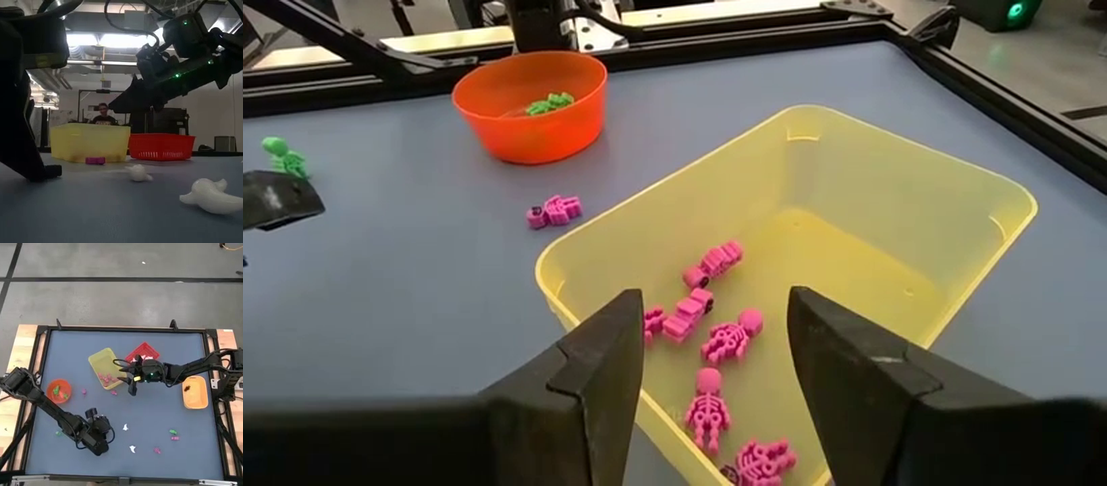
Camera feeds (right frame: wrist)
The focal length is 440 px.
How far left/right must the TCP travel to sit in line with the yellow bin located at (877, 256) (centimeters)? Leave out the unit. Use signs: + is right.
10.6
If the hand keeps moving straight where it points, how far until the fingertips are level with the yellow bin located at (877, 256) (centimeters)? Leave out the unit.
13.7
